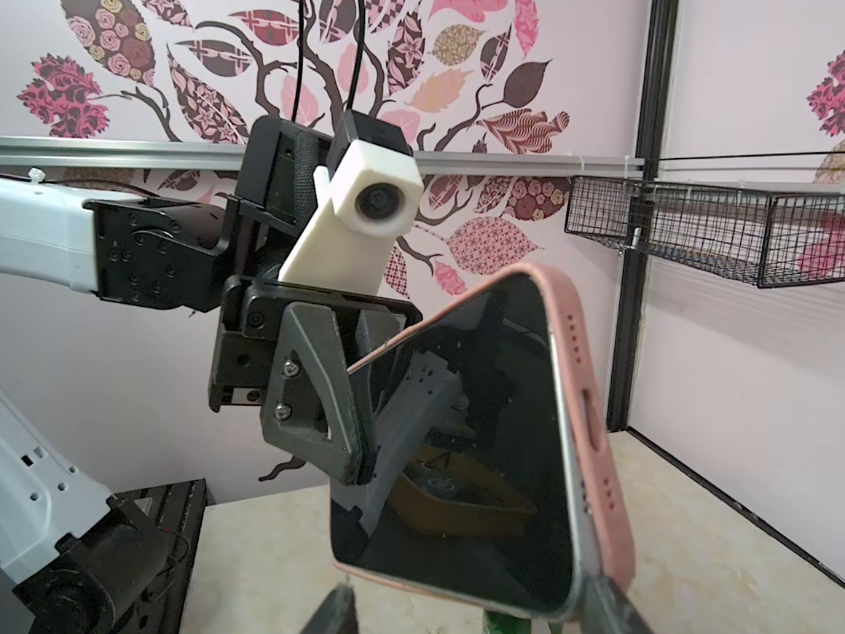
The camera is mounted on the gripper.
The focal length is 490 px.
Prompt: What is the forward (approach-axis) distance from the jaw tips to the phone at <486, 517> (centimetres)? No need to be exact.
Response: 2 centimetres.

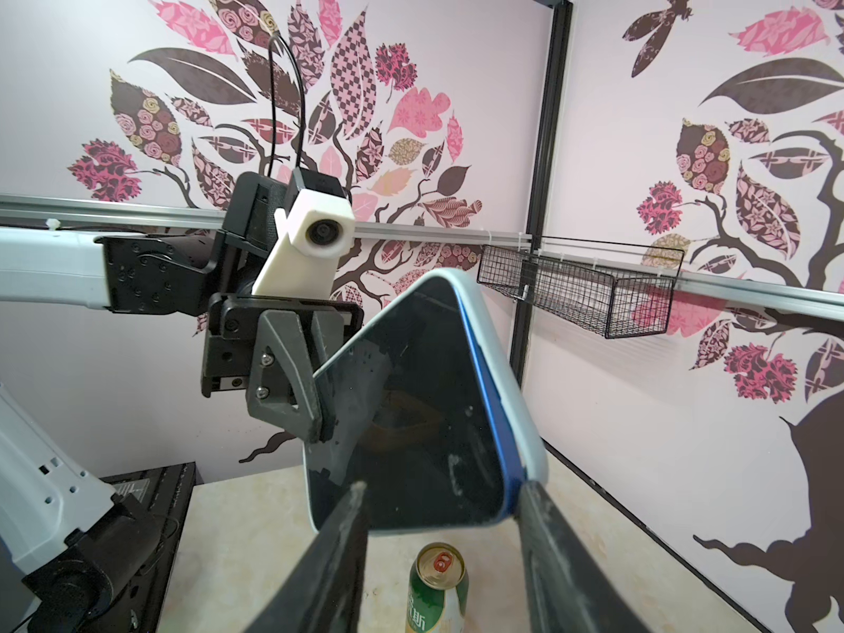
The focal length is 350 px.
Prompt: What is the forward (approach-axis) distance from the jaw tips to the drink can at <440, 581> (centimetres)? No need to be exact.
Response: 15 centimetres.

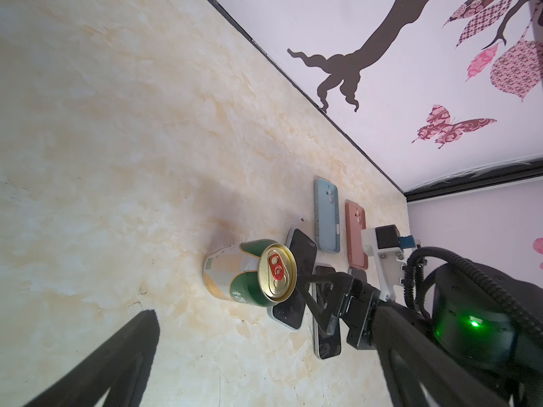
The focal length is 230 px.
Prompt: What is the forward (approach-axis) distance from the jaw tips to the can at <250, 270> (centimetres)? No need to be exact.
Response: 11 centimetres.

